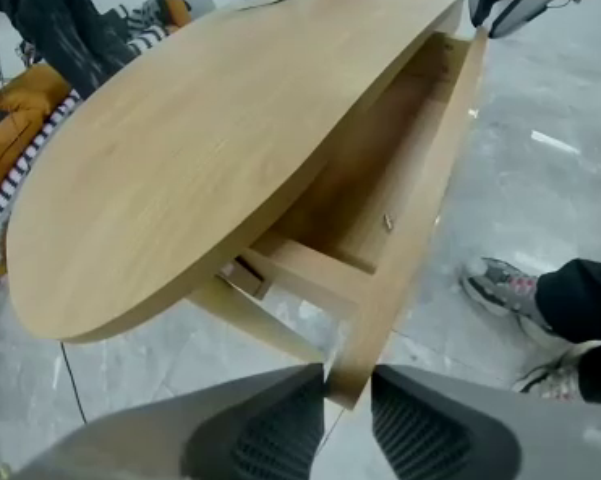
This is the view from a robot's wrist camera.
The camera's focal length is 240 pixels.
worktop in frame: Yes
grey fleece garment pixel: Not in frame
